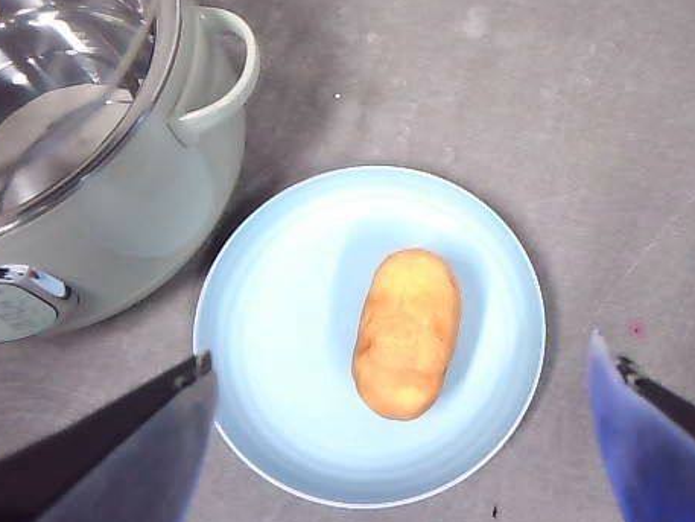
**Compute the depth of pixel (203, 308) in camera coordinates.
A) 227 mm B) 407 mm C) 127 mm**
B)

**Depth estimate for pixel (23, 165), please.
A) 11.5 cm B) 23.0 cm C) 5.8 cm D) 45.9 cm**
D)

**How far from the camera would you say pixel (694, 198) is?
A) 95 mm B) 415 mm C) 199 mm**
B)

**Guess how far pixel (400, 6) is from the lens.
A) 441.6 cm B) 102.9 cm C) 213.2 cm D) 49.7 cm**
D)

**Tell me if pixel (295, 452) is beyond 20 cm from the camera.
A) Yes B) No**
A)

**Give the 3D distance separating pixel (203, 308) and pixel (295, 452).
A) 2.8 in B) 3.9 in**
B)

